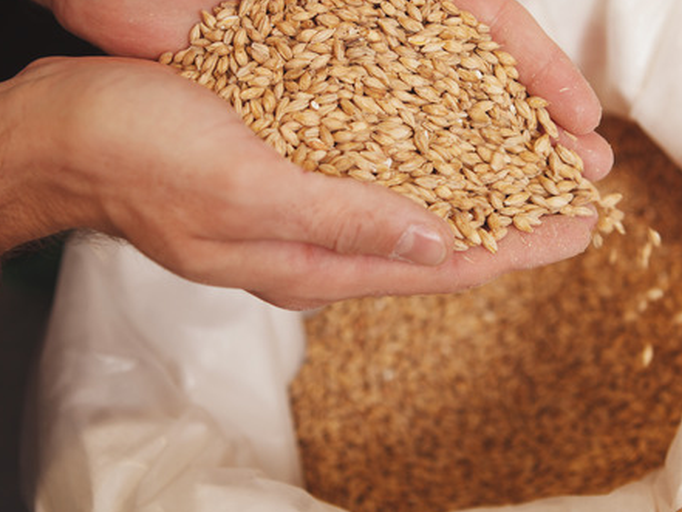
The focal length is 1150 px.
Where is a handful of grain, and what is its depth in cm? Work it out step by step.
Pixel: (395, 102)
Edge pixels: (203, 13), (620, 214)
Size in pixels = √((620 − 203)² + (214 − 13)²) = 463 px
Actual size ≈ 14.5 cm
Depth = focal length × actual size ÷ size in pixels = 1150 × 14.5 ÷ 463 = 36.0 cm
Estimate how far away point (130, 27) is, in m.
0.375
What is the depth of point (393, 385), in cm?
44.6
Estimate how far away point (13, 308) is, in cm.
46.6
